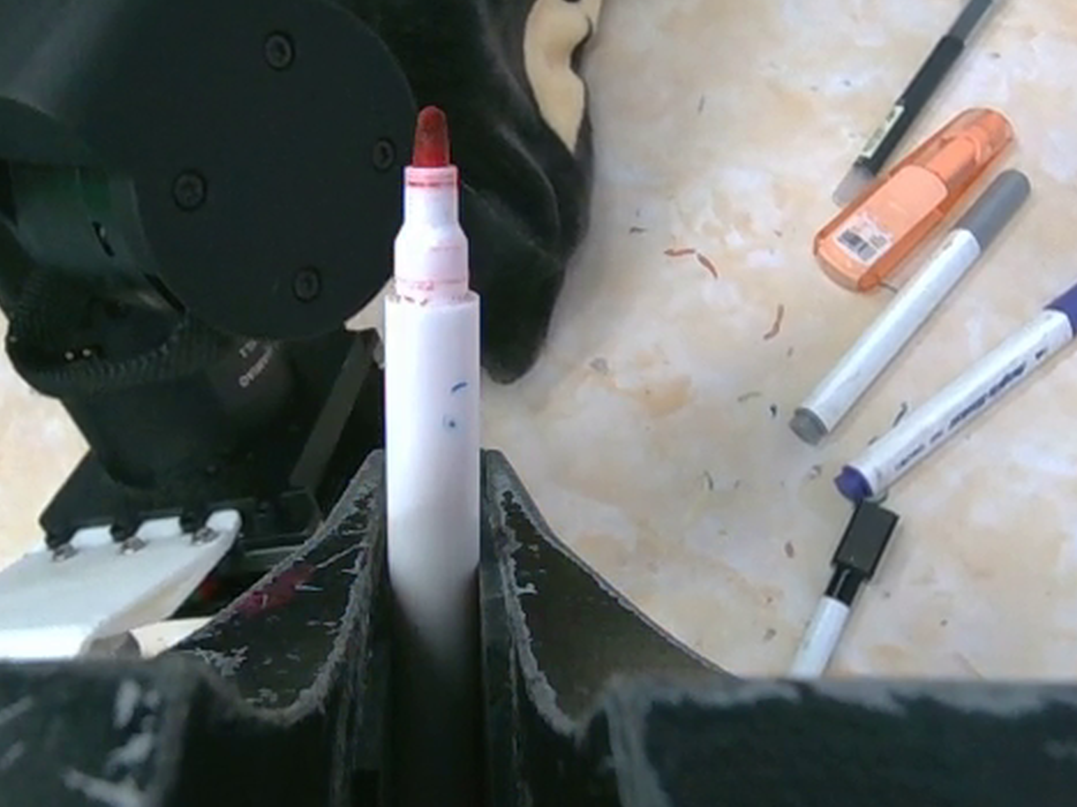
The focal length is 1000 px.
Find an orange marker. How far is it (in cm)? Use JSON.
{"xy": [912, 199], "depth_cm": 35.3}
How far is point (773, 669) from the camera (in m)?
0.318
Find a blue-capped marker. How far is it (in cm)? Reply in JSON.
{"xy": [992, 374], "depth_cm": 32.7}
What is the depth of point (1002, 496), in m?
0.320
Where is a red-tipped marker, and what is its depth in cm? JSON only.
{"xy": [432, 356], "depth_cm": 9.4}
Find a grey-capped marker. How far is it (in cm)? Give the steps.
Pixel: (912, 305)
Edges: (800, 437), (1023, 176)
Apparent span = sqrt((1023 - 800)^2 + (437 - 176)^2) = 343 px
True span ≈ 12.3 cm
Distance from the camera = focal length * true span / apparent span = 1000 * 12.3 / 343 = 35.9 cm
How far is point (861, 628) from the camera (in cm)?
31.6
